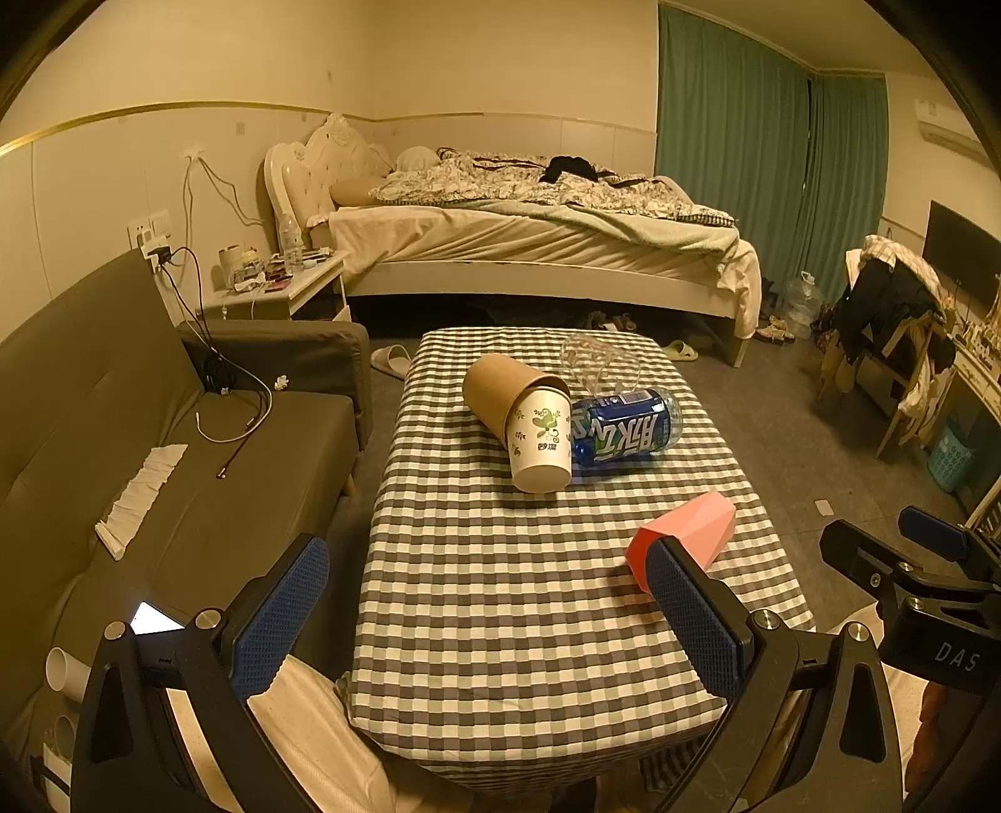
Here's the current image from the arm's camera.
**Question:** Guess the length of the paper cup at column 540, row 416. Measure in centimeters.
**Answer:** 9.8

**Question:** How much is the width of the paper cup at column 540, row 416 (centimeters)?
**Answer:** 5.8

**Question:** How far away does the blue bottle sit from the point where this was shot (centimeters)?
**Answer:** 35.3

**Question:** Need depth of the paper cup at column 540, row 416 from the camera. Measure in centimeters.
**Answer:** 34.5

**Question:** How long would a straight line from the paper cup at column 540, row 416 to the blue bottle at column 641, row 421 be (centimeters)?
**Answer:** 10.2

